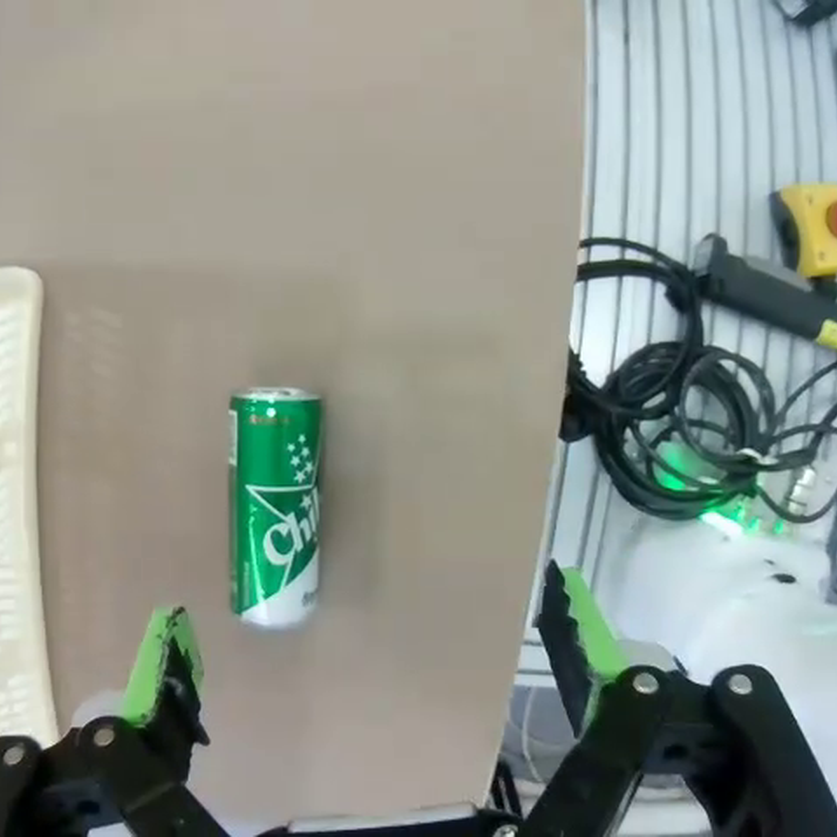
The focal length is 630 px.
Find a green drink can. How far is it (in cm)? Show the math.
Position in the image: (272, 422)
Edges: (271, 626), (276, 388)
Span in pixels = sqrt((276 - 271)^2 + (626 - 388)^2) = 238 px
True span ≈ 13.4 cm
Distance from the camera = focal length * true span / span in pixels = 630 * 13.4 / 238 = 35.5 cm
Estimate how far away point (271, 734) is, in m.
0.413
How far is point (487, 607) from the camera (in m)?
0.383
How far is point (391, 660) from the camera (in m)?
0.395
